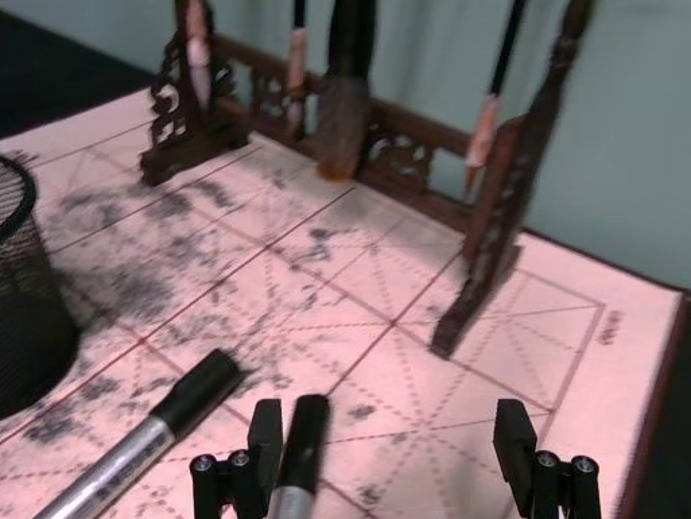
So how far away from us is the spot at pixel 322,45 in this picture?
439 mm
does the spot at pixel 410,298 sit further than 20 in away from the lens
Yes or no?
no
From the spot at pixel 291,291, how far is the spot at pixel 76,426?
133 mm
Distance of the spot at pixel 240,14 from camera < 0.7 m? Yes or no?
yes
